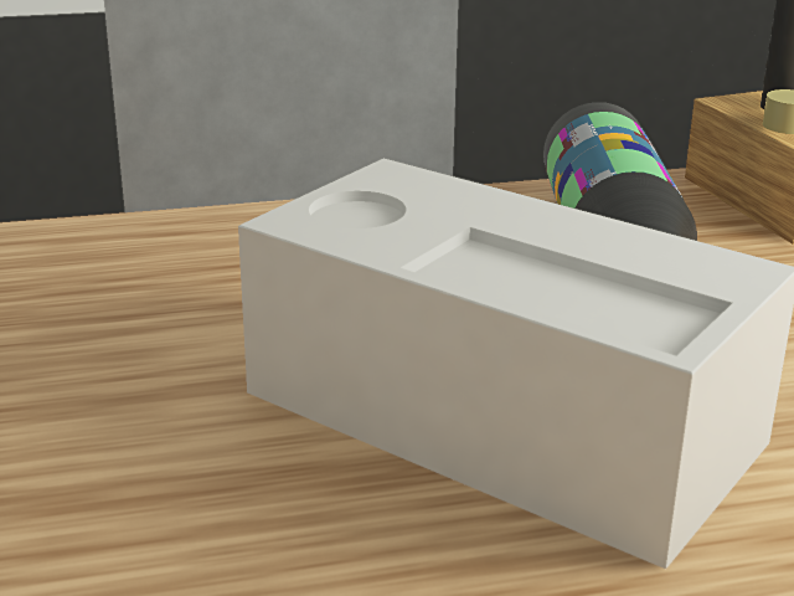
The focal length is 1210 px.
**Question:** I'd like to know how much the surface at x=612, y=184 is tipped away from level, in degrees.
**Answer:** 24 degrees

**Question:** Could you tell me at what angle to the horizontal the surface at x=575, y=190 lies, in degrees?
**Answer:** 62 degrees

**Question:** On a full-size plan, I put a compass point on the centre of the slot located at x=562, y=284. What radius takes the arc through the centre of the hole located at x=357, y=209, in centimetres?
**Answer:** 8.7 centimeters

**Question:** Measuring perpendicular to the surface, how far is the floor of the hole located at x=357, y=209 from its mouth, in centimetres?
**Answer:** 0.4 centimeters

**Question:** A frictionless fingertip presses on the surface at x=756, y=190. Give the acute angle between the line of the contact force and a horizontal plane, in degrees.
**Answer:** 0 degrees

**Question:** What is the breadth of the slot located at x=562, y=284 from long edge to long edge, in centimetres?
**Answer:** 4.0 centimeters

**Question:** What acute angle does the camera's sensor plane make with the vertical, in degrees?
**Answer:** 27 degrees

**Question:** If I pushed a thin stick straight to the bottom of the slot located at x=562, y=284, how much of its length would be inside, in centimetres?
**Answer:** 0.5 centimeters

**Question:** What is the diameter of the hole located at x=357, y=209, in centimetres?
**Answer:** 3.4 centimeters

